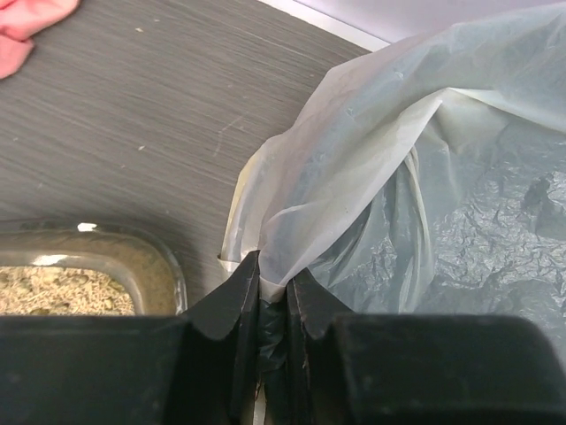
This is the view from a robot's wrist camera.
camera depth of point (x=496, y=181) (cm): 23.7
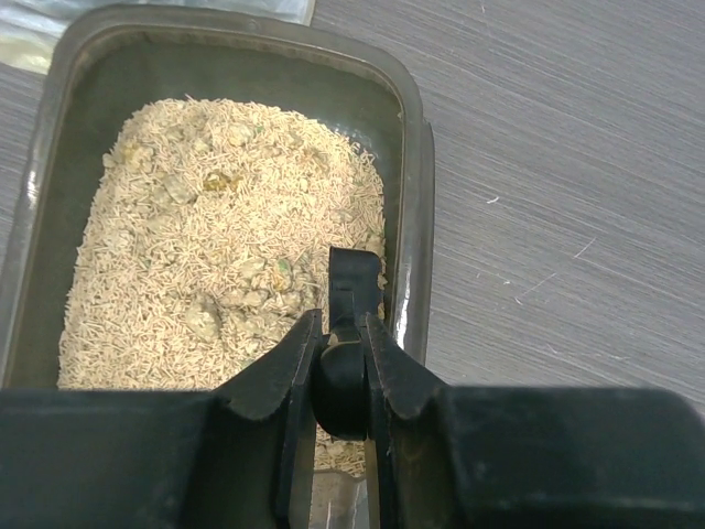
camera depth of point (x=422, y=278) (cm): 26.9
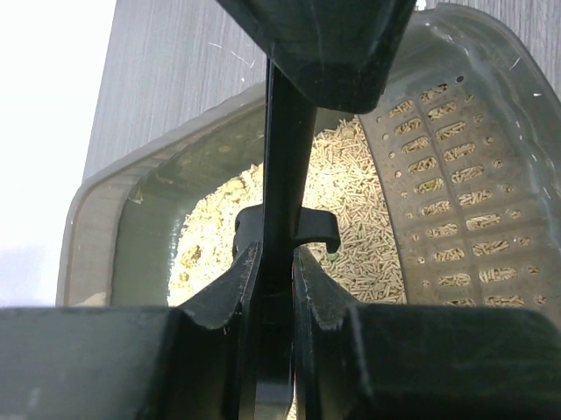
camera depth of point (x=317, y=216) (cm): 12.4
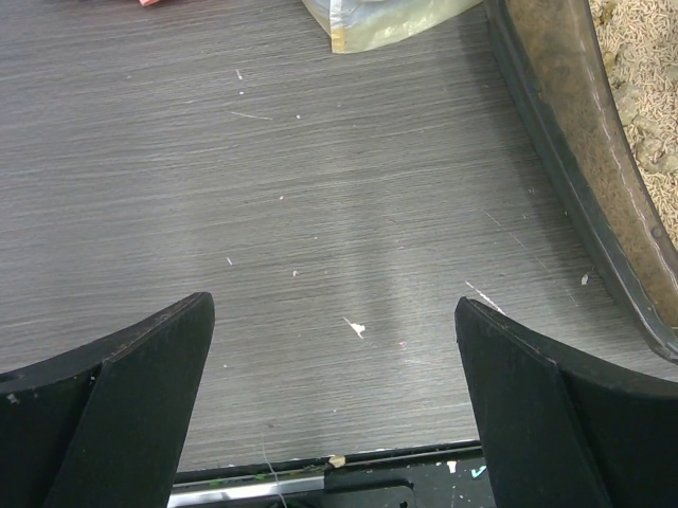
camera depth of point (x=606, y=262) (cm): 28.2
